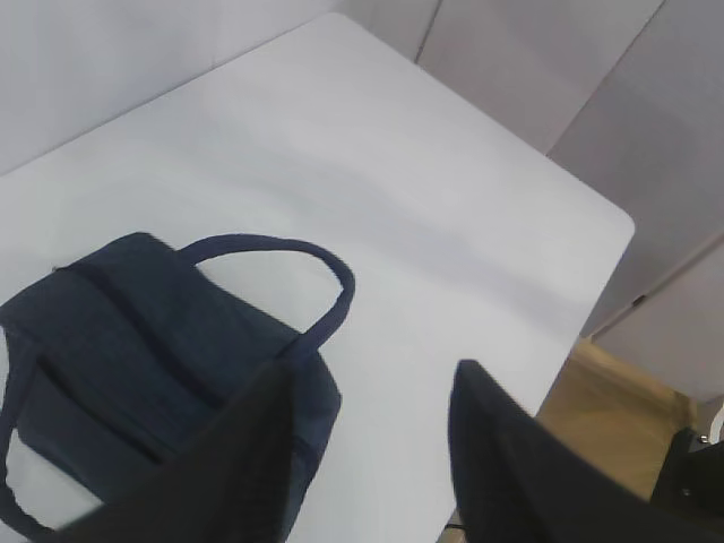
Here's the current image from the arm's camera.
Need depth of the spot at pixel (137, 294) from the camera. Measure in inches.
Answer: approximately 14.3 in
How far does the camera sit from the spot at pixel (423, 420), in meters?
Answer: approximately 0.566 m
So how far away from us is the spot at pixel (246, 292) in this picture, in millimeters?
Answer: approximately 595 mm
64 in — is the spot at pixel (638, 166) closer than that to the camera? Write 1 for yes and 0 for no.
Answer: 1
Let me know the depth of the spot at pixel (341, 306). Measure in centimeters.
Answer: approximately 43.7 cm
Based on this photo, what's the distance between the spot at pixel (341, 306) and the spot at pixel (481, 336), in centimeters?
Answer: approximately 26.5 cm
